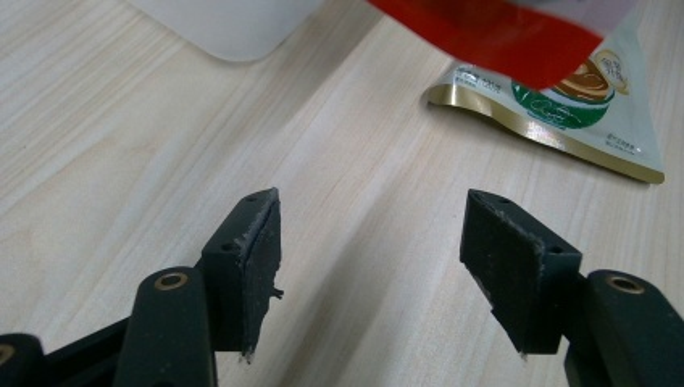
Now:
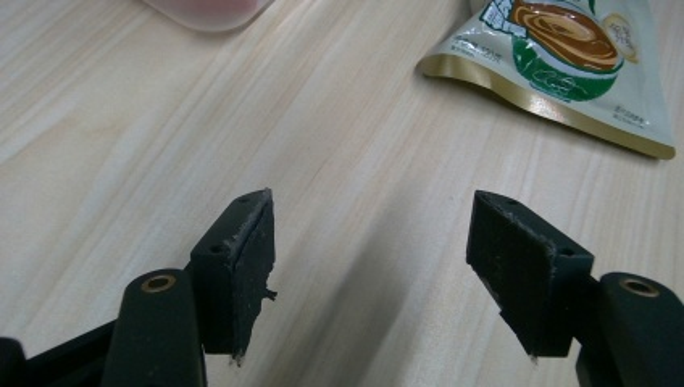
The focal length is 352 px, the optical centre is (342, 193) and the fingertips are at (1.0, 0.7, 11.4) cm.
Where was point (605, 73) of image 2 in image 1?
[597, 103]
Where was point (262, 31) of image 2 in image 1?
[282, 61]
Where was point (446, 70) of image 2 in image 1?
[450, 98]
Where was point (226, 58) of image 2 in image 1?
[250, 85]
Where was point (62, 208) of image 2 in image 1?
[101, 218]
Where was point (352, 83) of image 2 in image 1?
[364, 109]
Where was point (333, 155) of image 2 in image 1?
[346, 175]
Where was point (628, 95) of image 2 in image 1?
[619, 124]
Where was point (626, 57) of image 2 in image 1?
[617, 89]
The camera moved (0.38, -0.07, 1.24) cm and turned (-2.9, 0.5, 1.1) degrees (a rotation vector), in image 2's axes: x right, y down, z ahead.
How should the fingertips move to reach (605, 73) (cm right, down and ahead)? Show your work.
In image 1: (597, 103)
Lens distortion: small
Without the rotation = (597, 103) rotated by (2.9, -0.5, -1.1) degrees = (594, 79)
Parallax in x = 594 - 605 = -11 px
Pixels from centre = 594 - 342 = 252 px
Depth = (focal length × move right - pixels from centre × move ahead) / parallax = (352 × 0.38 - 252 × 1.24) / (-11) = (133.76 - 312.48) / (-11) = -178.72 / (-11) = 16.2 cm
Right of the camera ≈ 12.3 cm
Down from the camera ≈ -5.6 cm
From the fingertips = (right, down, depth) - fingertips = (12.3, -5.6, 16.2) - (1.0, 0.7, 11.4) = (11.3, -6.3, 4.8) cm
Is that point where the fingertips would close? no
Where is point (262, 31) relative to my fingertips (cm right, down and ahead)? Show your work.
In image 1: (282, 61)
Lens distortion: small
Without the rotation = (282, 61) rotated by (2.9, -0.5, -1.1) degrees = (275, 41)
Parallax in x = 275 - 262 = 13 px
Pixels from centre = 275 - 342 = -67 px
Depth = (focal length × move right - pixels from centre × move ahead) / parallax = (352 × 0.38 - (-67) × 1.24) / 13 = (133.76 - (-83.08)) / 13 = 216.84 / 13 = 16.7 cm
Right of the camera = (x - centre x) × depth / focal length = (262 - 342) × 16.7 / 352 = -3.8 cm
Down from the camera = (y - centre y) × depth / focal length = (31 - 193) × 16.7 / 352 = -7.7 cm
From the fingertips = (right, down, depth) - fingertips = (-3.8, -7.7, 16.7) - (1.0, 0.7, 11.4) = (-4.8, -8.4, 5.3) cm
Is that point where the fingertips would close? no
